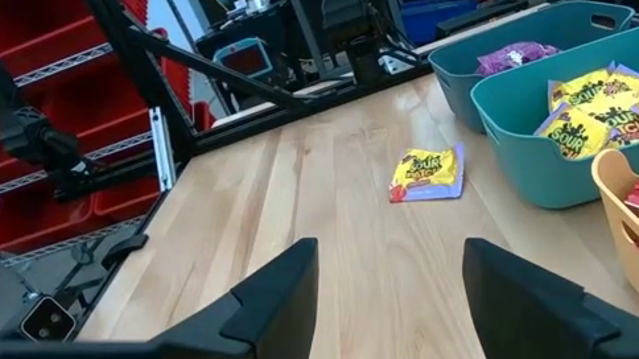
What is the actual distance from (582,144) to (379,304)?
0.207 m

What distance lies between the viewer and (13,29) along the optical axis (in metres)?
1.665

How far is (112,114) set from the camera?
1.873 m

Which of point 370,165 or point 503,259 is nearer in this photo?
point 503,259

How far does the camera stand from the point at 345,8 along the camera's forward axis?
0.675 m

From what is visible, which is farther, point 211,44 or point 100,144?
point 211,44

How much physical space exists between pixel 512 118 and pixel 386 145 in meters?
0.172

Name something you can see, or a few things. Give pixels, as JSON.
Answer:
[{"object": "bins", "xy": [547, 136]}]

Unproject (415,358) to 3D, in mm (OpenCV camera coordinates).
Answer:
(62, 115, 271)

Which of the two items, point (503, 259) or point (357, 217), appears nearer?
point (503, 259)

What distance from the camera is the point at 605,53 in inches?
15.06

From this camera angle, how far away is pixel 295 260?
8.9cm

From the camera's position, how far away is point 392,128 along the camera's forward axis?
58.5 centimetres

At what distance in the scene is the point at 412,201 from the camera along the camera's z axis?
42.0 centimetres

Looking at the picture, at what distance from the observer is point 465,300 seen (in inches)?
11.56

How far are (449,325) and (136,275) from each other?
368 millimetres

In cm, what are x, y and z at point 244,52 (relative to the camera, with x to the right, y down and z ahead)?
(-45.9, -79.5, 270.5)

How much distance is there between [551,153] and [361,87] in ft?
1.579
